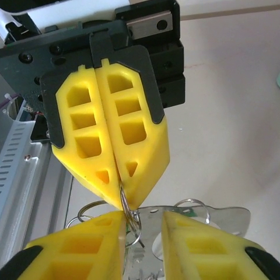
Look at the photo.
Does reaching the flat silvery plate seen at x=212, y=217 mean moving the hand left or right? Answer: right
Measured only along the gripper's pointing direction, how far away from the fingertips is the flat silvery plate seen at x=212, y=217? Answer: around 0.14 meters
